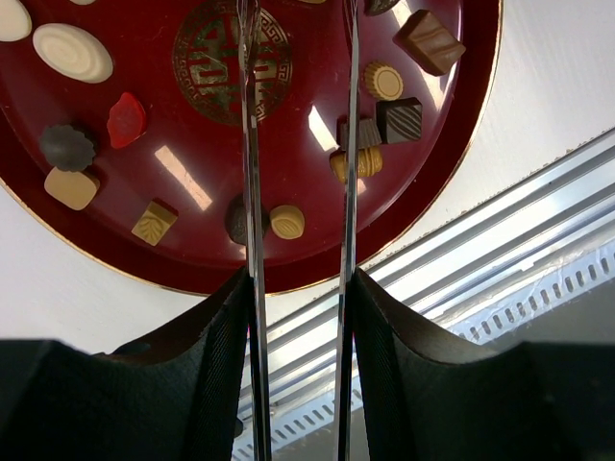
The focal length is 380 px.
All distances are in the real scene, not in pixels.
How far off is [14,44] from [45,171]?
2.82 inches

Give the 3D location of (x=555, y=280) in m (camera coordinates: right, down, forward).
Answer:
(0.210, 0.041, 0.317)

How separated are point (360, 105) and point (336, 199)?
2.56 inches

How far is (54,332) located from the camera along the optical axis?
29.6 centimetres

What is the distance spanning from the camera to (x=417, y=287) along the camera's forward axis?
308mm

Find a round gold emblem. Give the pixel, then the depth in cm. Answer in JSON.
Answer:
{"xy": [216, 62], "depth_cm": 22.1}

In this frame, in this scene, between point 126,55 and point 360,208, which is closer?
point 126,55

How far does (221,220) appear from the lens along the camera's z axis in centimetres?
26.5

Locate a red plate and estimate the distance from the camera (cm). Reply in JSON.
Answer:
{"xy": [432, 134], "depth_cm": 25.0}

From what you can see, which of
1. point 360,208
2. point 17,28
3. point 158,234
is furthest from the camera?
point 360,208

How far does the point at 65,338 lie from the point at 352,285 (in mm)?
277

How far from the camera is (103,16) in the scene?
0.206 metres

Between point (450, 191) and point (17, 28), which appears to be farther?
point (450, 191)

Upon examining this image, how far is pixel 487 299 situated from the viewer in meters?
0.319

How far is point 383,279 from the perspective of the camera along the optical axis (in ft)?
0.991

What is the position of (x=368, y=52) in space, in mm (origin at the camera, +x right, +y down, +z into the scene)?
(36, -108, 225)

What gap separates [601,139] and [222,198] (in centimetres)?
27.2

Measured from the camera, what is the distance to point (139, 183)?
24.8 centimetres

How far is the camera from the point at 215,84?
0.226m
